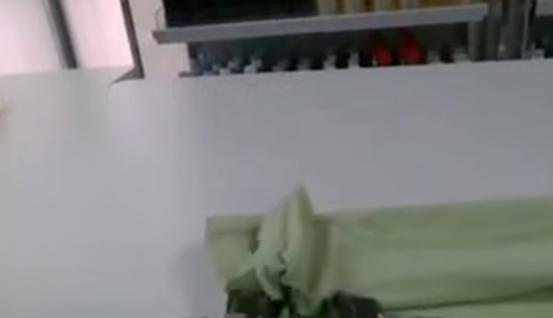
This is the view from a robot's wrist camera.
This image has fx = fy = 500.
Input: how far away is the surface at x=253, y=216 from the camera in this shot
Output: 297 mm
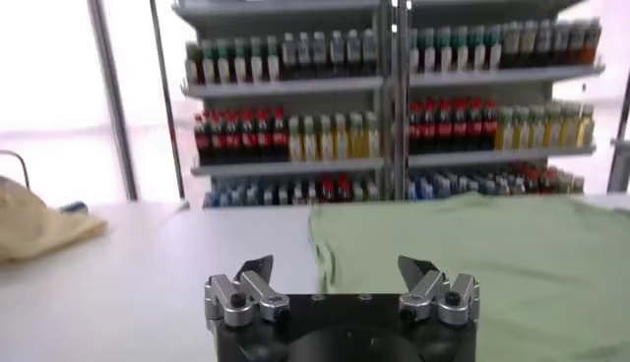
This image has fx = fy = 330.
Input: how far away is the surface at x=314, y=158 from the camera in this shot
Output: 1509 mm
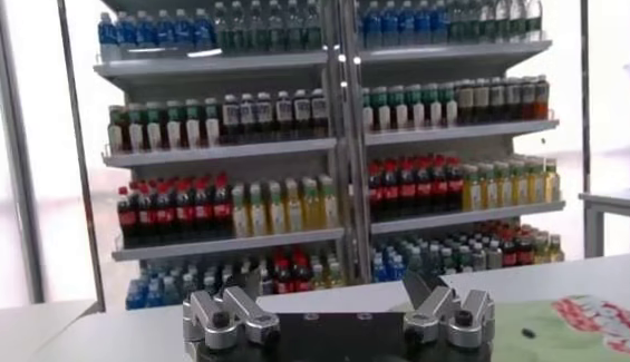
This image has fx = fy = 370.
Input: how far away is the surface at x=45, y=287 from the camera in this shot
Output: 2001 mm
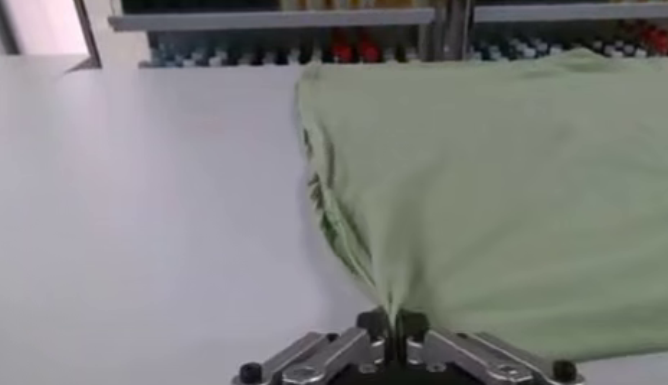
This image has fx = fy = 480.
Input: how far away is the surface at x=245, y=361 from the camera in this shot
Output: 215 mm
